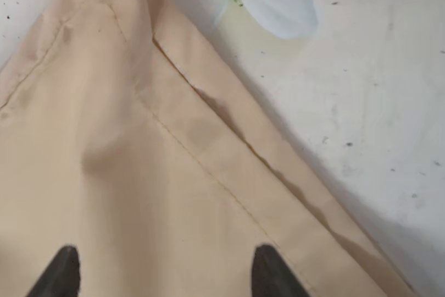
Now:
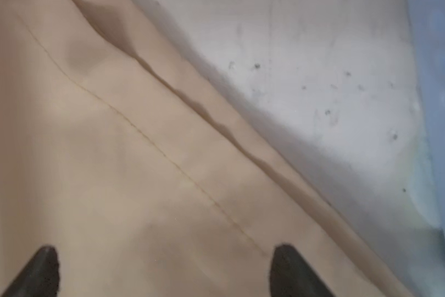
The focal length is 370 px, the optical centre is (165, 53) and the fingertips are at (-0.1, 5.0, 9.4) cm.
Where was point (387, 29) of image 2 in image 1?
out of view
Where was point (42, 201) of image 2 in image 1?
[158, 262]
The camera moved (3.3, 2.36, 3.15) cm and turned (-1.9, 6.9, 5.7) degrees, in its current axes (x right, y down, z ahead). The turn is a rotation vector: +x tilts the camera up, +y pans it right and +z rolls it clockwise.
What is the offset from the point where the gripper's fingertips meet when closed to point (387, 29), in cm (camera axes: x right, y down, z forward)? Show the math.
Match in image 1: out of view, so can't triangulate
Depth: about 16.9 cm
Right of the camera = (x - centre x) * depth / focal length = (387 - 165) * 16.9 / 370 = 10.1 cm
Down from the camera = (y - centre y) * depth / focal length = (29 - 53) * 16.9 / 370 = -1.1 cm
Offset = (right, down, depth) - fingertips = (10.1, -1.1, 16.9) - (-0.1, 5.0, 9.4) = (10.2, -6.1, 7.5) cm
Between the fingers? no
